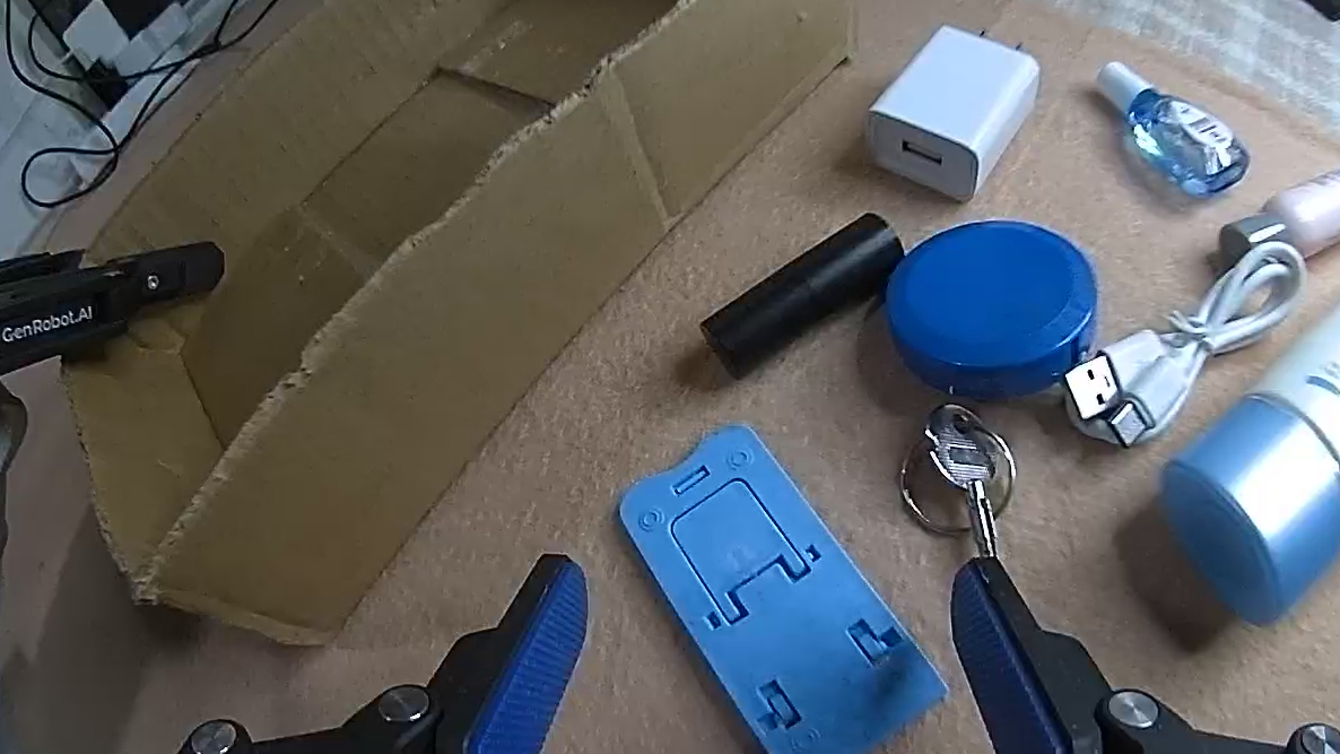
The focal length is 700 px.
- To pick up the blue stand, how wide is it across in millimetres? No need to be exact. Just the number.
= 37
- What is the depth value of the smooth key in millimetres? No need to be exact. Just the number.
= 145
